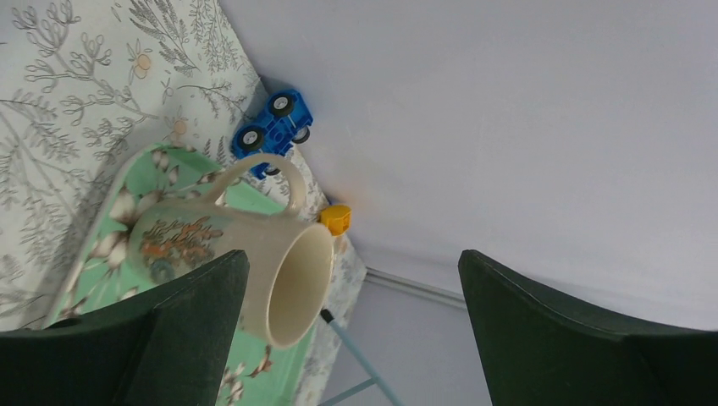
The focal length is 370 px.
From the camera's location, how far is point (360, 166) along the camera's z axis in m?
0.495

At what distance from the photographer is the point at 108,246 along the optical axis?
26.6cm

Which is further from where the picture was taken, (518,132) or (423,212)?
(423,212)

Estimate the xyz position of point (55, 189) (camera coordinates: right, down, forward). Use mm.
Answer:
(-194, -11, 229)

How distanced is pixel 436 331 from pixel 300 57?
73.4cm

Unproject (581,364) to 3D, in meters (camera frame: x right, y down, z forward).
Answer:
(0.042, 0.030, 0.069)

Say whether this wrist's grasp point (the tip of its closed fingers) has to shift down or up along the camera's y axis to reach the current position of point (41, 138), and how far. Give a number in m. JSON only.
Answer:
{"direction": "up", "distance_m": 0.060}

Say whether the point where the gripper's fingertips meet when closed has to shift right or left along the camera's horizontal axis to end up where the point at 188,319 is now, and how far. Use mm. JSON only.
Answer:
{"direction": "left", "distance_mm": 44}

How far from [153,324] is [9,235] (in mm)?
208

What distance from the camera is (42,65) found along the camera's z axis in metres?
0.210

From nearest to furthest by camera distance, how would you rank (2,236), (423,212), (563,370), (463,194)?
(563,370) → (2,236) → (463,194) → (423,212)

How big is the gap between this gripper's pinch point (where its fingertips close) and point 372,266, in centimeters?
78.4

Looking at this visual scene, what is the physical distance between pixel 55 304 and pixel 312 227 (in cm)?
17.5

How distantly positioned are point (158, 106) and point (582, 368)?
0.315m

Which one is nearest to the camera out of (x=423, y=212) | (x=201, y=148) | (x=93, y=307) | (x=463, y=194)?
(x=93, y=307)

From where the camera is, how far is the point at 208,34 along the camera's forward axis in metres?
0.314

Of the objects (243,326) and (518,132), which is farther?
(518,132)

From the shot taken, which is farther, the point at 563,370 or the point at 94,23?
the point at 94,23

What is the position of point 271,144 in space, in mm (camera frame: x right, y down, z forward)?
(-96, -68, 392)

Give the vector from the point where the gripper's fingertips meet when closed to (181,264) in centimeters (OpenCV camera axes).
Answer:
(-12.3, 2.1, 10.3)

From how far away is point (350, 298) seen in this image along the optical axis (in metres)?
0.853

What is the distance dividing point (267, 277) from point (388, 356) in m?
0.737

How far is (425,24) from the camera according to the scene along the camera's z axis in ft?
0.900

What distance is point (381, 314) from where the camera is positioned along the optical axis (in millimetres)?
925

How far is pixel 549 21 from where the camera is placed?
0.239 meters

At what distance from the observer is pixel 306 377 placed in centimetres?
69.6

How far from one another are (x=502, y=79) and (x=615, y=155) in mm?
127
